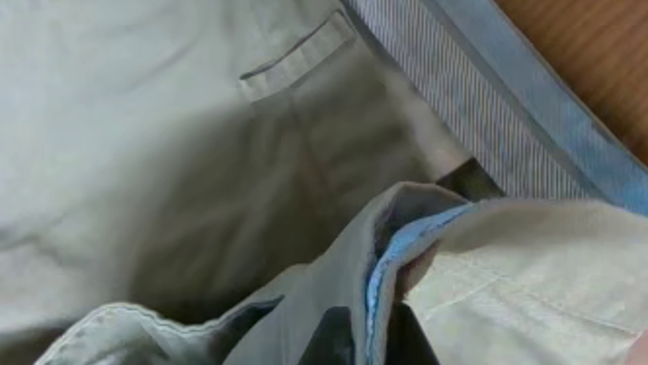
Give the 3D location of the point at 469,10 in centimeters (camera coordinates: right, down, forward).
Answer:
(5.1, -6.0, 21.5)

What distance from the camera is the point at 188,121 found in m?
0.26

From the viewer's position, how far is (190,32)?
255mm

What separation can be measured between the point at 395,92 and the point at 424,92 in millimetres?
11

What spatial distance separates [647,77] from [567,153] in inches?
1.47

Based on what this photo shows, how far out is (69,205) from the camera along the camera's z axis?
0.924 feet

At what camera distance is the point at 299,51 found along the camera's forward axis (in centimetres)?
24.1

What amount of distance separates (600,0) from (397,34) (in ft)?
0.23

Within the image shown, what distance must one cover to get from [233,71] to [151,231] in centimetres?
7.6

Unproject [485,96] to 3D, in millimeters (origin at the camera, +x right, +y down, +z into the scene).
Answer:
(57, -30, 219)

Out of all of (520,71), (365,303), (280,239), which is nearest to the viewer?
(365,303)

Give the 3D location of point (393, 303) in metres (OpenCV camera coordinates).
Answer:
(0.010, 0.017, 0.091)

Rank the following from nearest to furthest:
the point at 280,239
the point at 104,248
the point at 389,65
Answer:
the point at 389,65
the point at 280,239
the point at 104,248

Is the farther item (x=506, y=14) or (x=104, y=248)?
(x=104, y=248)

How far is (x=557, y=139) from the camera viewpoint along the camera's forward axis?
0.21 m

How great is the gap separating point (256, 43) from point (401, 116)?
0.210 feet

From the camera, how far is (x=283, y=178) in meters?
0.25

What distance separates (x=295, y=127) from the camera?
0.25 metres

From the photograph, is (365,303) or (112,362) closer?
(365,303)

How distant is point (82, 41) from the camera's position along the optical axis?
0.27m

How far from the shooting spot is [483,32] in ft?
0.70

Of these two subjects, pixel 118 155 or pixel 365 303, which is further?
pixel 118 155

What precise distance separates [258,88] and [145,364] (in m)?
0.12
